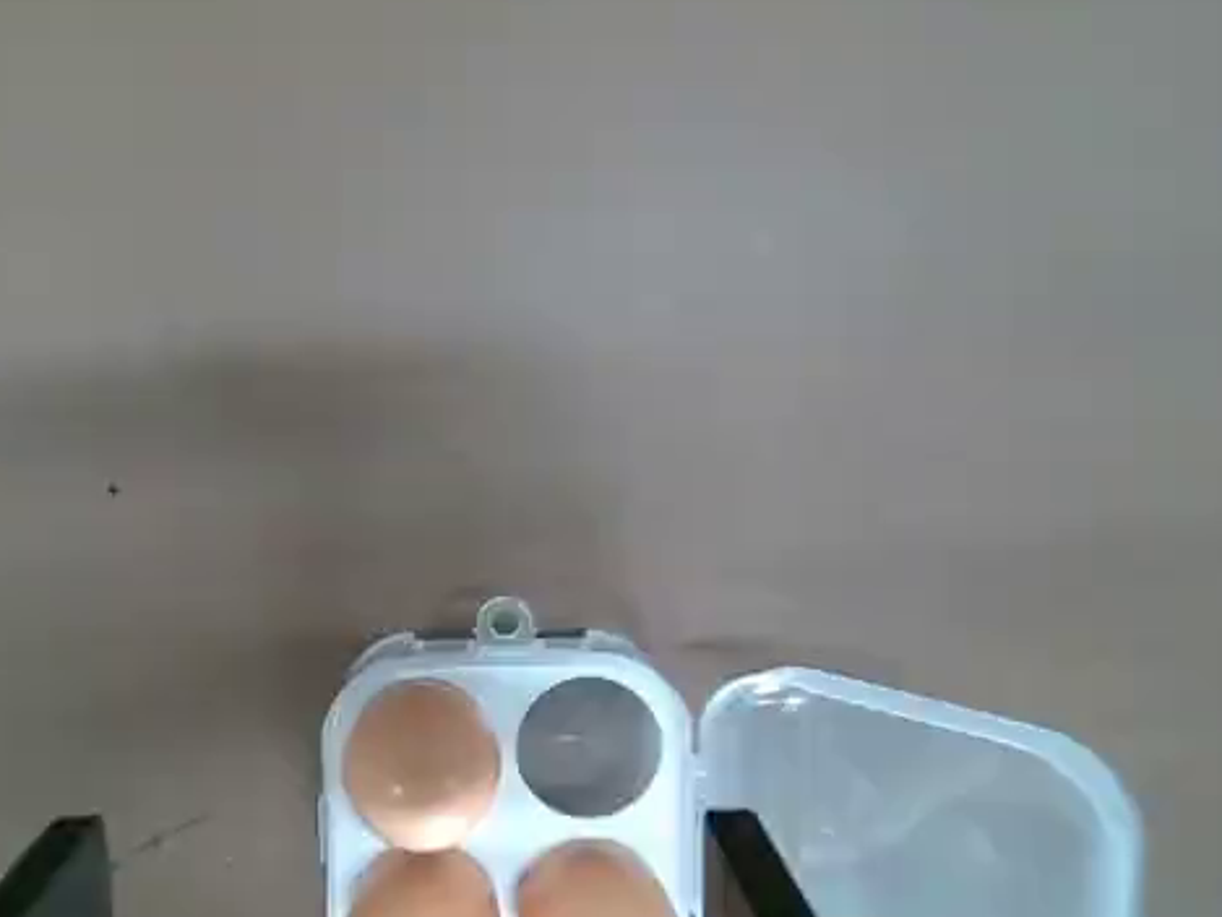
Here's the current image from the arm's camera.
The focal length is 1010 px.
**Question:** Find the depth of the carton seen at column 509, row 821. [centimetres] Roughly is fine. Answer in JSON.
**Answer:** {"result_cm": 28}

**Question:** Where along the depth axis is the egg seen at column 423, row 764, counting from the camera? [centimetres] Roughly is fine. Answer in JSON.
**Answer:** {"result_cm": 26}

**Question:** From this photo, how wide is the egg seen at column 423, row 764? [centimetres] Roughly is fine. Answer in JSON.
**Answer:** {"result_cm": 4}

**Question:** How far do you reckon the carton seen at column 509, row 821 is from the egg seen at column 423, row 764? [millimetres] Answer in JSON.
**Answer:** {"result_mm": 42}

